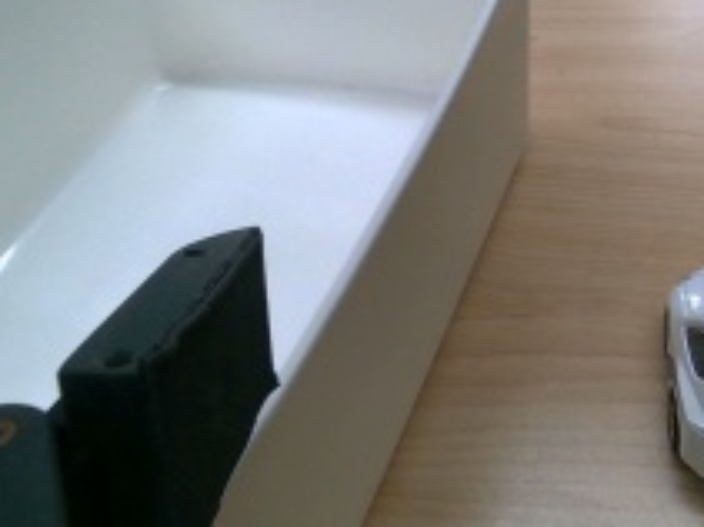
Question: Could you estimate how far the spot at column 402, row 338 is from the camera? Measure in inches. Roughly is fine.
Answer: about 7 inches

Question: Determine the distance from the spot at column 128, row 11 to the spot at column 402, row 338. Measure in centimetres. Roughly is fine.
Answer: about 22 centimetres

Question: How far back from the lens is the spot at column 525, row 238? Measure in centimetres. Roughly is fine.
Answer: about 24 centimetres

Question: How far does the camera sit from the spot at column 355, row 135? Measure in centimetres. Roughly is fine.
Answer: about 30 centimetres

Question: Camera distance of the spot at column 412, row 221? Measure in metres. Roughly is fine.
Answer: about 0.16 metres

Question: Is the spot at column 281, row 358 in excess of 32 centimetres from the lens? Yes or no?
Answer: no

